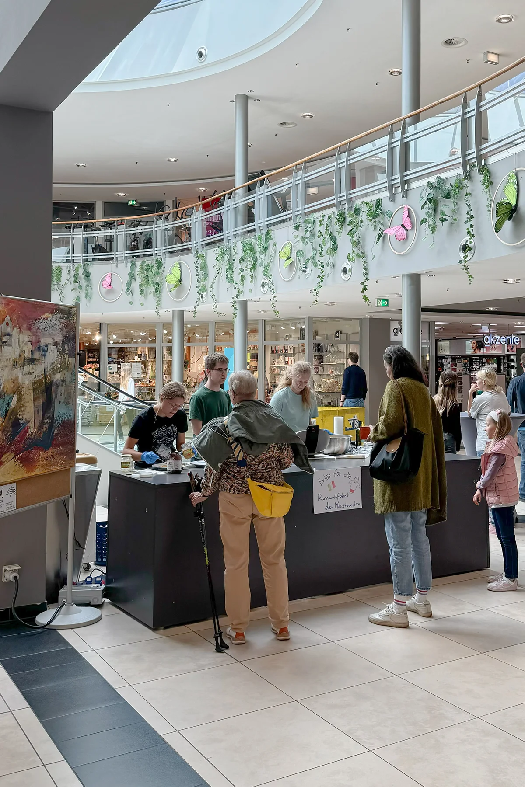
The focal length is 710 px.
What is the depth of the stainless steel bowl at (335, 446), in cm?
577.0
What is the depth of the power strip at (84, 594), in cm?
486.7
